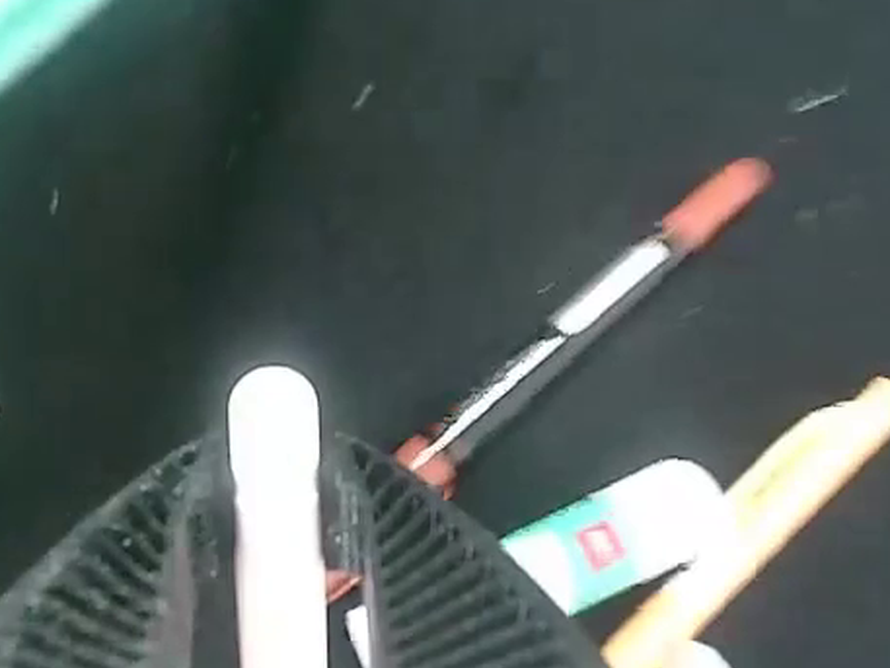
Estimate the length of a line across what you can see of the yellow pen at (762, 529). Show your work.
Physical size ≈ 1.7 cm
Edges: (727, 496), (782, 548)
Apparent size = sqrt((782 - 727)^2 + (548 - 496)^2) = 76 px
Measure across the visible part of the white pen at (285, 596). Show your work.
Physical size ≈ 1.3 cm
Edges: (236, 596), (326, 596)
Apparent size = 326 - 236 = 90 px
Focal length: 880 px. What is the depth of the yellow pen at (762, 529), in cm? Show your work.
Distance = focal length * physical size / apparent size = 880 * 1.7 / 76 = 19.7 cm
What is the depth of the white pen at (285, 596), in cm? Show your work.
Distance = focal length * physical size / apparent size = 880 * 1.3 / 90 = 12.7 cm
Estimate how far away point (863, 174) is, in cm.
22.2
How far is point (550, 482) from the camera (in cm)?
20.1
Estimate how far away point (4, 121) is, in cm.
18.6
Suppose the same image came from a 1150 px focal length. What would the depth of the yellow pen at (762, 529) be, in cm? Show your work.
Distance = focal length * physical size / apparent size = 1150 * 1.7 / 76 = 25.7 cm
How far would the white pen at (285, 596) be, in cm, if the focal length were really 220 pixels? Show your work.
Distance = focal length * physical size / apparent size = 220 * 1.3 / 90 = 3.2 cm
